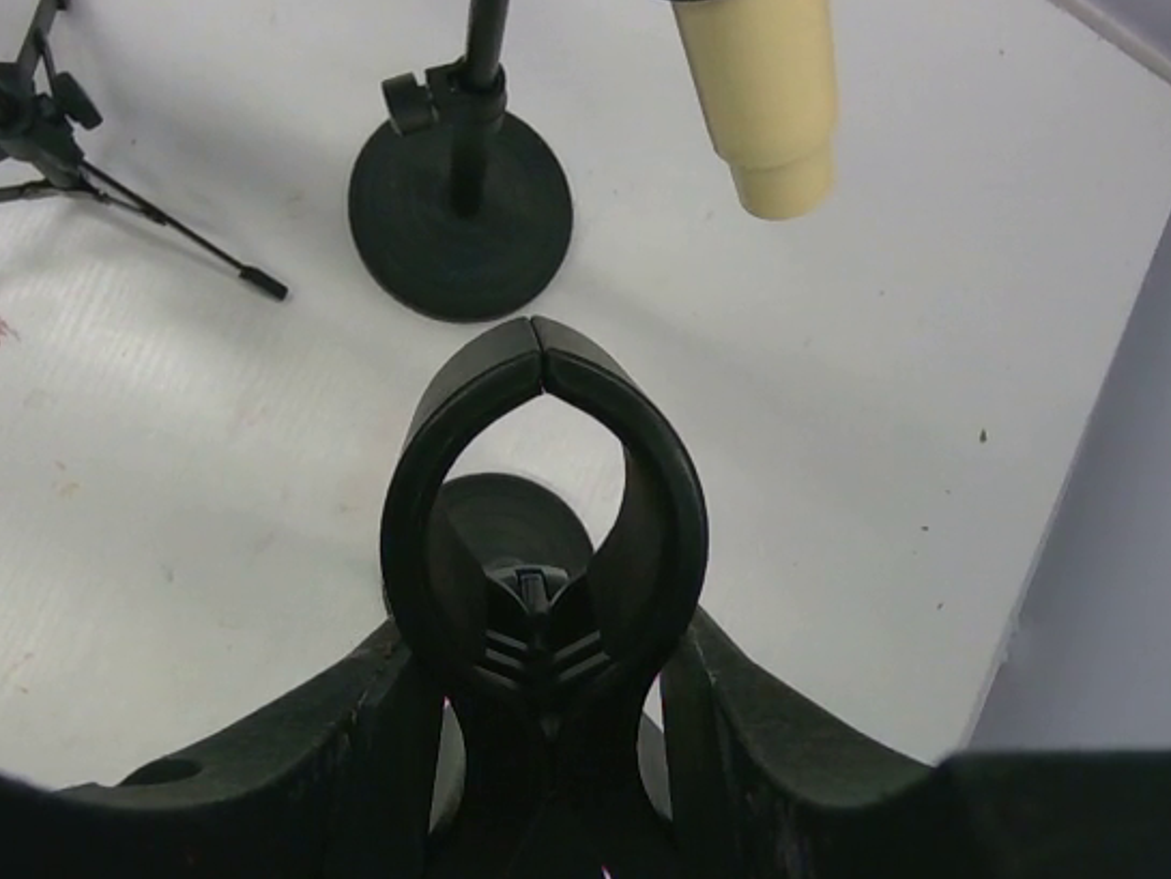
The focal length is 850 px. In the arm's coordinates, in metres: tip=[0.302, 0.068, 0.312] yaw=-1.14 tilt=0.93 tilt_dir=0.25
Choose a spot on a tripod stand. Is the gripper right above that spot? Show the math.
Tripod stand: at (18, 121)
Spot straight below the gripper: (555, 608)
Offset right in the image ≈ -0.167 m
Offset up in the image ≈ 0.173 m
Image right, in the arm's axes = (cos(yaw), sin(yaw)) = (cos(-1.14), sin(-1.14)) = (0.418, -0.909)
Image up, in the arm's axes = (-sin(yaw), cos(yaw)) = (0.909, 0.418)
Move = offset right · image right + offset up · image up = -0.167 · (0.418, -0.909) + 0.173 · (0.909, 0.418) = (0.087, 0.224) m
New position = tip + move = (0.302, 0.068) + (0.087, 0.224) = (0.389, 0.292) m
Distance to move = √(0.087² + 0.224²) = 0.240 m
Lined up (within 0.02 m)? 0.240 ≥ 0.02, so no
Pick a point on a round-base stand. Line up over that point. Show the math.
Round-base stand: at (447, 265)
Spot straight below the gripper: (555, 608)
Offset right in the image ≈ 0.001 m
Offset up in the image ≈ 0.149 m
Image right, in the arm's axes = (cos(yaw), sin(yaw)) = (cos(-1.14), sin(-1.14)) = (0.418, -0.909)
Image up, in the arm's axes = (-sin(yaw), cos(yaw)) = (0.909, 0.418)
Move = offset right · image right + offset up · image up = 0.001 · (0.418, -0.909) + 0.149 · (0.909, 0.418) = (0.136, 0.061) m
New position = tip + move = (0.302, 0.068) + (0.136, 0.061) = (0.438, 0.129) m
Distance to move = √(0.136² + 0.061²) = 0.149 m
Lined up before moving (within 0.02 m)? 0.149 ≥ 0.02, so no
